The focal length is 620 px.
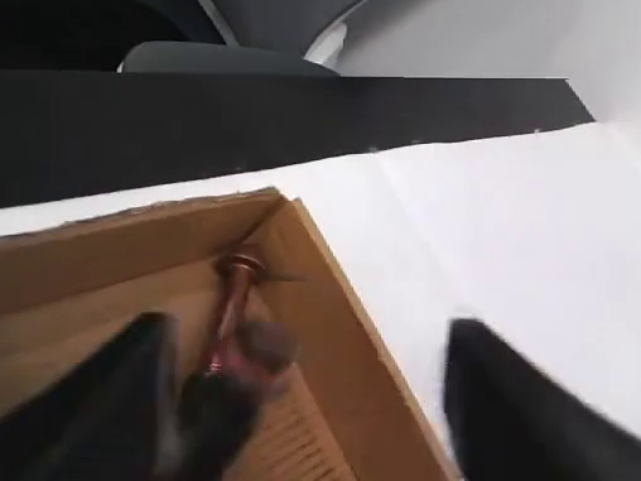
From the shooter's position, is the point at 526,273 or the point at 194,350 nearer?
the point at 194,350

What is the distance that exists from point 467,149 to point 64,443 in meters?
0.418

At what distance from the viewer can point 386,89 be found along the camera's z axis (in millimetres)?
441

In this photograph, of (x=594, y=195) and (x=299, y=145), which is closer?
(x=299, y=145)

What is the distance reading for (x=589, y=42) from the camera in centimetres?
64.8

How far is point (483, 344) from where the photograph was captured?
10.6 centimetres

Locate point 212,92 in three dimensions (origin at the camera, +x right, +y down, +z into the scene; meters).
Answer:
(-0.058, -0.080, 0.331)

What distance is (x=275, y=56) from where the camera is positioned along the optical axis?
0.435 metres

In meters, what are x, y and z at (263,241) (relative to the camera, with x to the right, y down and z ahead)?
(-0.025, 0.001, 0.267)

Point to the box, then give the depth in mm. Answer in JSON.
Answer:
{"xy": [341, 335], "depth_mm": 250}

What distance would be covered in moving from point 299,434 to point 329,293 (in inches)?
2.24

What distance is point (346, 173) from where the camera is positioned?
14.19 inches

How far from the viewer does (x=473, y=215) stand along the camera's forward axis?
41.8cm

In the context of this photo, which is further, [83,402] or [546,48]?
[546,48]

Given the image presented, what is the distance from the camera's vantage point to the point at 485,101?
522mm

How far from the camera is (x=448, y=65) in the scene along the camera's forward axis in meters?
0.761

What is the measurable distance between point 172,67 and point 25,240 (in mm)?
233

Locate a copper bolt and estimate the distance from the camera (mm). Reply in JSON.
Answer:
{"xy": [235, 285], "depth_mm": 255}

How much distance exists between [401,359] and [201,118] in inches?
6.21
